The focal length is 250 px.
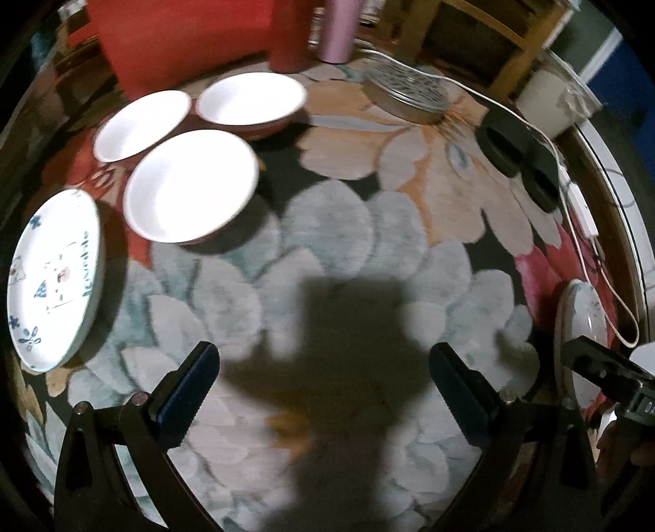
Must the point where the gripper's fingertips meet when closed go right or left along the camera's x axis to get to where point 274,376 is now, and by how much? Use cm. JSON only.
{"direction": "left", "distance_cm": 3.9}

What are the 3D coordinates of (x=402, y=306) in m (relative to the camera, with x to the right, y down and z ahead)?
(0.065, 0.029, 0.209)

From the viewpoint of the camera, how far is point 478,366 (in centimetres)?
20.3

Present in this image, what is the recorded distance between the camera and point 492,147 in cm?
29.1

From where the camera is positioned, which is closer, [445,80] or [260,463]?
[260,463]

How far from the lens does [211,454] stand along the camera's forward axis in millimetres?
144

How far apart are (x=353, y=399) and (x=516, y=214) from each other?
327 millimetres

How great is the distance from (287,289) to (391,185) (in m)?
0.15

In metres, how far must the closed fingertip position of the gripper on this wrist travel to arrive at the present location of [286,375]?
0.07

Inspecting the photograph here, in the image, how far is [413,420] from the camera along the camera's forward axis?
17.9cm

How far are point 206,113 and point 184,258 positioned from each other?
0.474 ft

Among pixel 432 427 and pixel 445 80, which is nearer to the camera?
pixel 432 427

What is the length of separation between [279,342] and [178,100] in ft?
0.88

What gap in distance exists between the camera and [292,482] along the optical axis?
5.79 inches

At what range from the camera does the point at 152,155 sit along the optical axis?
0.16 m

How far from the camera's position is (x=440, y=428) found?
0.18m

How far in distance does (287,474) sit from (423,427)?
4.76 inches

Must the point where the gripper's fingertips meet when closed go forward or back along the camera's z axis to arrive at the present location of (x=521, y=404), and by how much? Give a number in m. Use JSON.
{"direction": "back", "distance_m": 0.075}

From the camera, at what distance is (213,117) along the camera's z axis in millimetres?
207

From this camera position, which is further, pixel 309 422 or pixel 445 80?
pixel 445 80

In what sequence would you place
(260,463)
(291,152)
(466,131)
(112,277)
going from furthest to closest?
1. (466,131)
2. (291,152)
3. (112,277)
4. (260,463)

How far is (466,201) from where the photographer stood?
264mm

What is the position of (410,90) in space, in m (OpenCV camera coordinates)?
(0.117, -0.253, 0.270)

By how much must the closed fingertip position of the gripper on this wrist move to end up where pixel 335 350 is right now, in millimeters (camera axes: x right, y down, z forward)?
(7, 25, 58)

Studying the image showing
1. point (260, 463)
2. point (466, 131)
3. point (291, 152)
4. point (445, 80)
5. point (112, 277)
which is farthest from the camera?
point (445, 80)

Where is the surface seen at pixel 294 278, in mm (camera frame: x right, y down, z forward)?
(-25, 5, 201)

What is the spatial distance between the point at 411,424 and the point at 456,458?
7.3 centimetres
